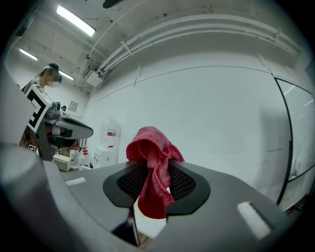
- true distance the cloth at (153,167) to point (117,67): 12 ft
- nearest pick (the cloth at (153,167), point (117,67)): the cloth at (153,167)
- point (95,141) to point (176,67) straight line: 8 ft
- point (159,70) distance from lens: 4 ft
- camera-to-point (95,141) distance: 5 ft
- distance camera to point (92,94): 11 ft
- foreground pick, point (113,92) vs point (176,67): point (176,67)
